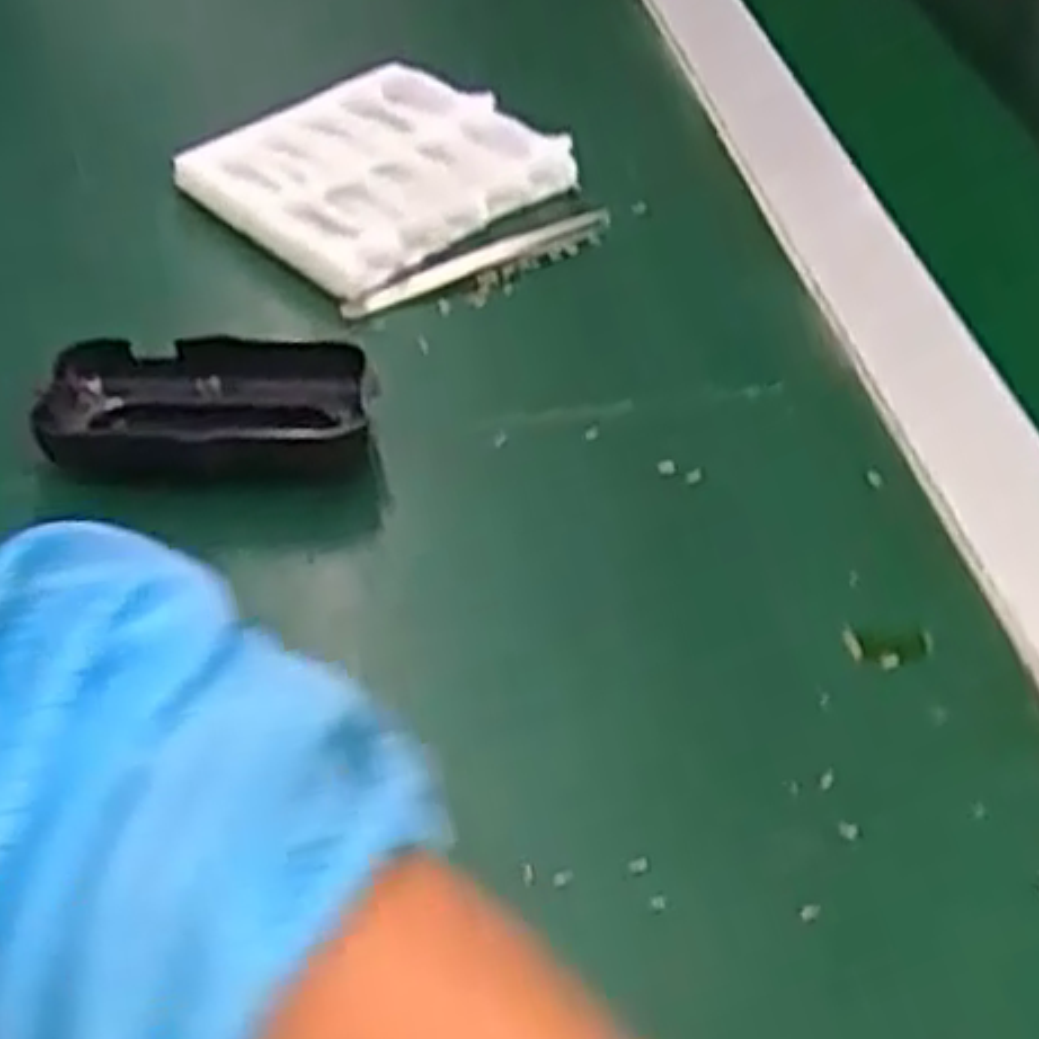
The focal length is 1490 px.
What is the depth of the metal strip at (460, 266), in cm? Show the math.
Edge pixels: (340, 311), (609, 222)
Actual span ≈ 11.1 cm
Span in the image = √((609 - 340)² + (311 - 222)²) = 283 px
Depth = focal length · actual span / span in the image = 1490 · 11.1 / 283 = 58.4 cm
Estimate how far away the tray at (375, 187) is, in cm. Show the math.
Edge pixels: (175, 159), (577, 189)
Actual span ≈ 16.7 cm
Span in the image = √((577 - 175)² + (189 - 159)²) = 403 px
Depth = focal length · actual span / span in the image = 1490 · 16.7 / 403 = 61.7 cm
